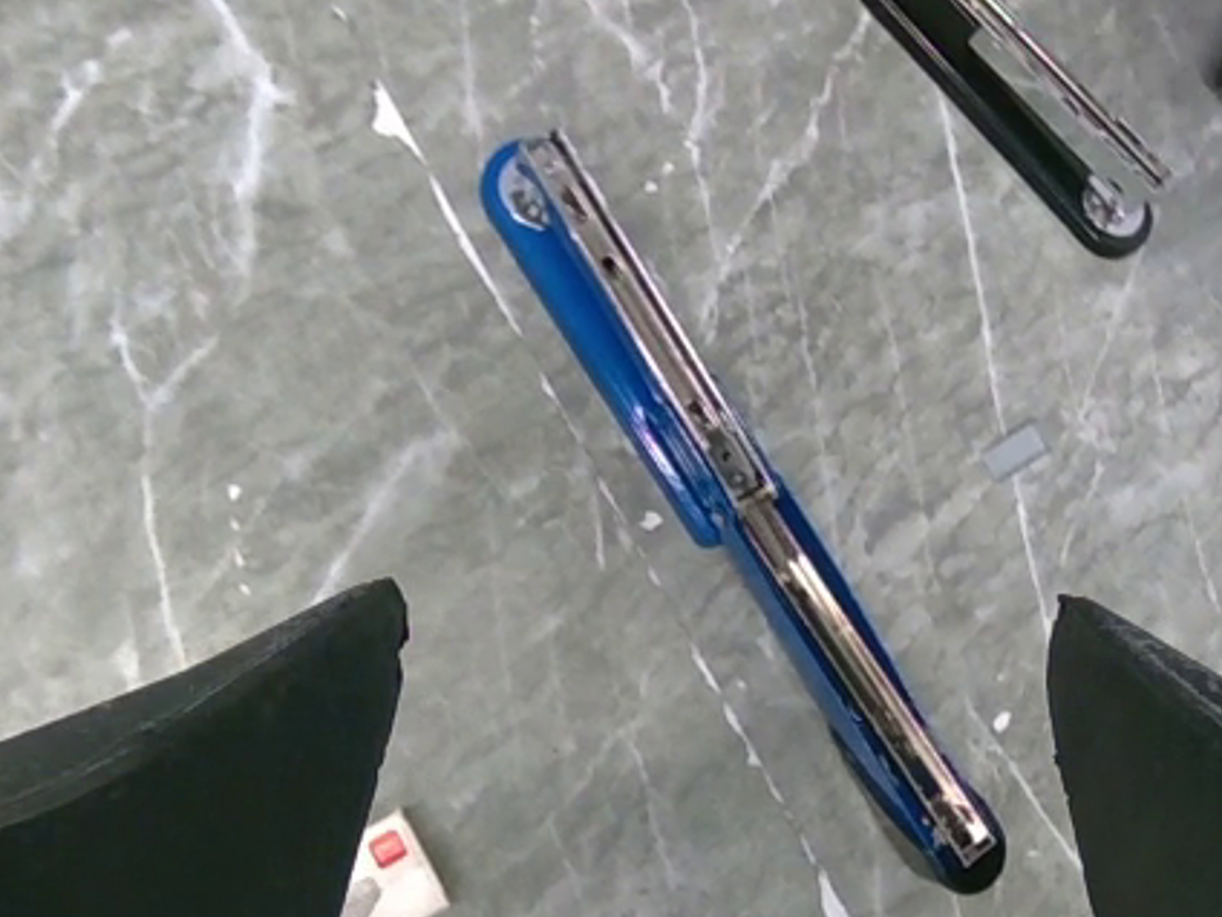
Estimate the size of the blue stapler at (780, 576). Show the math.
Physical span: about 28.7 cm
Edges: (508, 148), (980, 890)
Span in pixels = sqrt((980 - 508)^2 + (890 - 148)^2) = 879 px
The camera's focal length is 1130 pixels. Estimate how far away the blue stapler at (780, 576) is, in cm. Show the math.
Depth = focal length * physical span / span in pixels = 1130 * 28.7 / 879 = 36.9 cm
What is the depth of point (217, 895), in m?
0.099
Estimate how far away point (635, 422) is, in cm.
37.4
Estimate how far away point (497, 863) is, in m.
0.337
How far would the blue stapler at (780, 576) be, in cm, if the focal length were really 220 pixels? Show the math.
Depth = focal length * physical span / span in pixels = 220 * 28.7 / 879 = 7.2 cm
